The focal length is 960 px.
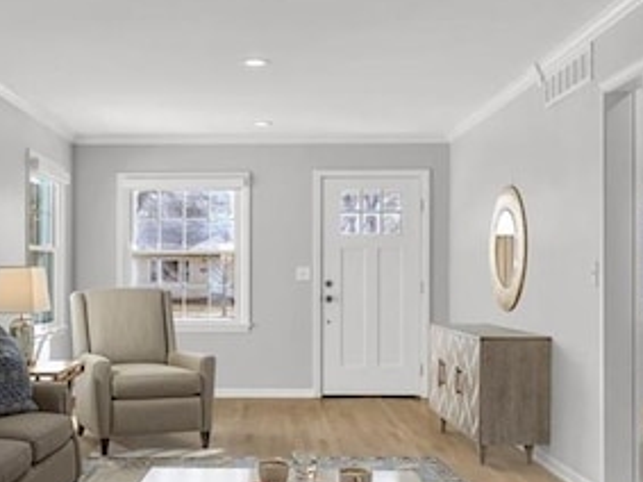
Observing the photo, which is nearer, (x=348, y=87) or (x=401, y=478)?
(x=401, y=478)

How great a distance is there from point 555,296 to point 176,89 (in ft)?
9.08

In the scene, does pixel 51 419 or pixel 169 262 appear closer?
pixel 51 419

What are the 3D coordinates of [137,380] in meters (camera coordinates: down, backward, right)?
(0.88, -5.89, -1.15)

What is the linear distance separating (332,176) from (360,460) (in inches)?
137

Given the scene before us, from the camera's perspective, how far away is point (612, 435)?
475cm

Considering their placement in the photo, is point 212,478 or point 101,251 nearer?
point 212,478

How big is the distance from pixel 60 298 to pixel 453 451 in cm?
357

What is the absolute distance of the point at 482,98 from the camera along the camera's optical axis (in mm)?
6883

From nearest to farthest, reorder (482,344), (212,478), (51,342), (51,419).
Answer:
(212,478), (51,419), (482,344), (51,342)

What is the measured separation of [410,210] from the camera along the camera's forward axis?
28.4 ft

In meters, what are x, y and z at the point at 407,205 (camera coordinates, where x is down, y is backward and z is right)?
(-0.30, -8.66, 0.75)

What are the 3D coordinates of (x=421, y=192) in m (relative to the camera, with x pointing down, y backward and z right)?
(-0.42, -8.64, 0.87)

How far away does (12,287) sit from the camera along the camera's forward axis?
5441mm

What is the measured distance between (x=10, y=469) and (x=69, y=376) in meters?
1.85

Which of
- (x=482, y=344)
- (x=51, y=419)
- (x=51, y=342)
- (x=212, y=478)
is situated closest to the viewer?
(x=212, y=478)

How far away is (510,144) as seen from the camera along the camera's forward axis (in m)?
6.60

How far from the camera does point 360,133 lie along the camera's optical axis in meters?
8.37

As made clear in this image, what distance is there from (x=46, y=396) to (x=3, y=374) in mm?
343

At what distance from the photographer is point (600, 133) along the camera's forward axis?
4.84m

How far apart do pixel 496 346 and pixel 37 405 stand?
8.64 feet

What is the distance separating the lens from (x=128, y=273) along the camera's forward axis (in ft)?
27.6

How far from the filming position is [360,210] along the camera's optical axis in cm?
865
